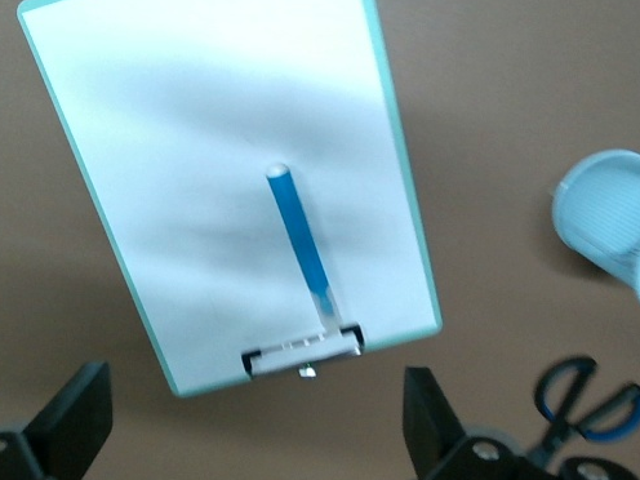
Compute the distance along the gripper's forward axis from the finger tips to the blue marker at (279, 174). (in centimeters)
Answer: 18.7 centimeters
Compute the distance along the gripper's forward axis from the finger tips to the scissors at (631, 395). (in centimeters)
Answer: 23.5 centimeters
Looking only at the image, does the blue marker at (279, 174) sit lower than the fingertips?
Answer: no
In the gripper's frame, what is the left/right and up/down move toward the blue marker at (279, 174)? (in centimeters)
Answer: 0.2 centimeters to the right, then 5.4 centimeters up
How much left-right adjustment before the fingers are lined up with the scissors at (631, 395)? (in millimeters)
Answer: 296 millimeters to the right
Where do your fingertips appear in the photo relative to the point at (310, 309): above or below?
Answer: below
